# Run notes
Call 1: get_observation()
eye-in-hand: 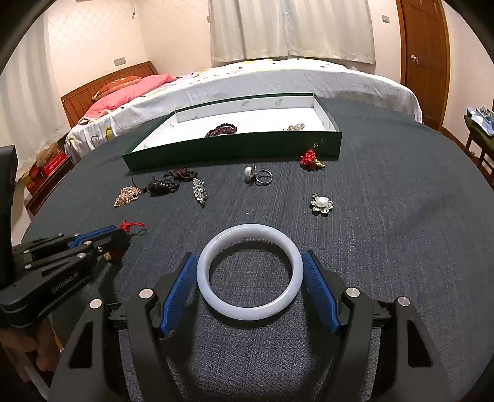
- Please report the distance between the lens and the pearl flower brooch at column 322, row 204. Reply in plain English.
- The camera depth at the pearl flower brooch at column 322, row 204 is 15.8 cm.
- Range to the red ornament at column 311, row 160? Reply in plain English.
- The red ornament at column 311, row 160 is at a depth of 19.7 cm.
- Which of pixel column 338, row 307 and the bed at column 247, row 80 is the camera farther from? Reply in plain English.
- For pixel column 338, row 307 versus the bed at column 247, row 80, the deeper object is the bed at column 247, row 80.
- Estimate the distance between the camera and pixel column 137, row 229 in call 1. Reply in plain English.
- Measured from the camera, pixel column 137, row 229 in call 1 is 18.0 cm away.
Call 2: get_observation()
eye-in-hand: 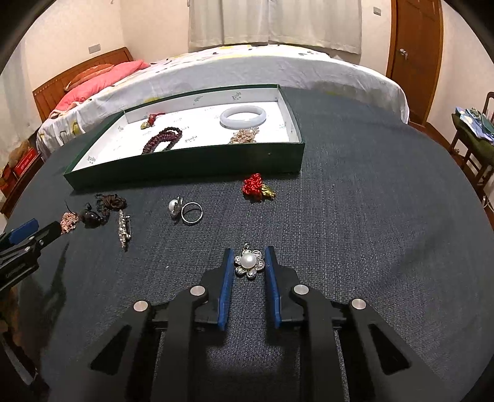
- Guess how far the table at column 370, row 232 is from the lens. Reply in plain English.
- The table at column 370, row 232 appears at a camera distance of 13.3 cm.
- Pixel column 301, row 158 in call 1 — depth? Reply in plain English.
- The range from the camera to pixel column 301, row 158 in call 1 is 20.9 cm.
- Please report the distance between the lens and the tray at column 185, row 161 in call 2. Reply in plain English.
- The z-distance from the camera to the tray at column 185, row 161 in call 2 is 17.0 cm.
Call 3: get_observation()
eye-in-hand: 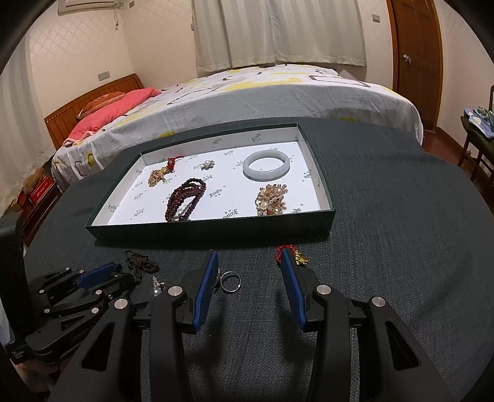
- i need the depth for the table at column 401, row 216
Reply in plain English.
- The table at column 401, row 216 sits 17.0 cm from the camera.
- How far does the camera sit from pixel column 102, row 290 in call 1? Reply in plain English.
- The z-distance from the camera to pixel column 102, row 290 in call 1 is 12.8 cm.
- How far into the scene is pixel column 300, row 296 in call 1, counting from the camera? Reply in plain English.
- The z-distance from the camera to pixel column 300, row 296 in call 1 is 11.3 cm.
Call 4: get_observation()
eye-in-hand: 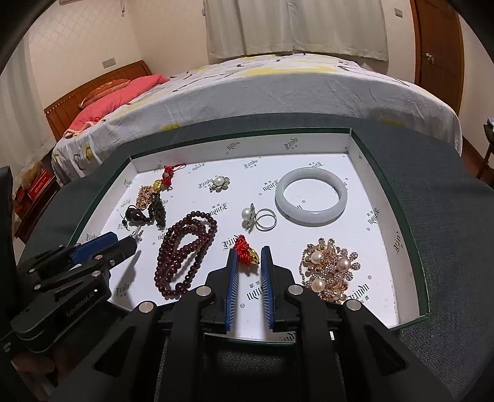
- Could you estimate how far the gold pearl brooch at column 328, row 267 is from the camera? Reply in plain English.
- The gold pearl brooch at column 328, row 267 lies at roughly 11.5 cm from the camera.
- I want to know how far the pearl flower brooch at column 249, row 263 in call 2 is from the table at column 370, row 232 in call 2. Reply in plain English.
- A string stretched from the pearl flower brooch at column 249, row 263 in call 2 to the table at column 370, row 232 in call 2 would measure 10.2 cm.
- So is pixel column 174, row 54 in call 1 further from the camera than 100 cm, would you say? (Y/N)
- Y
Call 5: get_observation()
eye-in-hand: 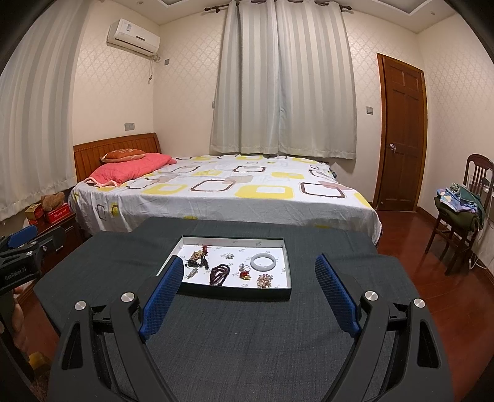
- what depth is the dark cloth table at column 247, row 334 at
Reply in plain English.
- The camera sees the dark cloth table at column 247, row 334 at a depth of 30.2 cm.
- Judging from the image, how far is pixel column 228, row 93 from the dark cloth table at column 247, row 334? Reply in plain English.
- Between pixel column 228, row 93 and the dark cloth table at column 247, row 334, the distance is 219.6 cm.
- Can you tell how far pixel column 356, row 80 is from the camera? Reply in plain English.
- Pixel column 356, row 80 appears at a camera distance of 156.0 cm.
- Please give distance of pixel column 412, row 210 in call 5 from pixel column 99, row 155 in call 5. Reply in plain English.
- A straight line from pixel column 412, row 210 in call 5 to pixel column 99, row 155 in call 5 would be 387.6 cm long.
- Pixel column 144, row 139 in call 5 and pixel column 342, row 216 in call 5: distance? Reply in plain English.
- In the real scene, pixel column 144, row 139 in call 5 and pixel column 342, row 216 in call 5 are separated by 232.8 cm, point to point.
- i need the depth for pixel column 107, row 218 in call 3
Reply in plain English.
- Seen from the camera, pixel column 107, row 218 in call 3 lies at a depth of 25.1 cm.
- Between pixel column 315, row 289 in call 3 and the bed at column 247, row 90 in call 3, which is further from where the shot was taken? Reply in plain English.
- Of the two, the bed at column 247, row 90 in call 3 and pixel column 315, row 289 in call 3, the farther is the bed at column 247, row 90 in call 3.
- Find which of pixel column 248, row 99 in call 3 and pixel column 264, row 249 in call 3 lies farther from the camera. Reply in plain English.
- Of the two, pixel column 248, row 99 in call 3 and pixel column 264, row 249 in call 3, the farther is pixel column 248, row 99 in call 3.
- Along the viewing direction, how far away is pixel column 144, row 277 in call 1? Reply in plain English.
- Pixel column 144, row 277 in call 1 appears at a camera distance of 13.8 cm.
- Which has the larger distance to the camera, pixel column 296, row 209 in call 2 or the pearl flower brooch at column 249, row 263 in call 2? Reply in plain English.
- Checking pixel column 296, row 209 in call 2 against the pearl flower brooch at column 249, row 263 in call 2, the farther from the camera turns out to be pixel column 296, row 209 in call 2.
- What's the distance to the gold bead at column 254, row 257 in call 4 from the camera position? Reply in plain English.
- The gold bead at column 254, row 257 in call 4 appears at a camera distance of 13.4 cm.
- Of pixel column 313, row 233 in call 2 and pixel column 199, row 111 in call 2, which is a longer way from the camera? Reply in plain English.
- Out of pixel column 313, row 233 in call 2 and pixel column 199, row 111 in call 2, the one further from the camera is pixel column 199, row 111 in call 2.
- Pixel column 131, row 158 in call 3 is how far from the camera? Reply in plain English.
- The camera sees pixel column 131, row 158 in call 3 at a depth of 46.6 cm.
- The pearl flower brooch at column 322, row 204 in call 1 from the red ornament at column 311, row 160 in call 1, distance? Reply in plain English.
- Between the pearl flower brooch at column 322, row 204 in call 1 and the red ornament at column 311, row 160 in call 1, the distance is 6.3 cm.
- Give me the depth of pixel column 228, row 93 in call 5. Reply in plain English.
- Pixel column 228, row 93 in call 5 lies at roughly 185.7 cm from the camera.
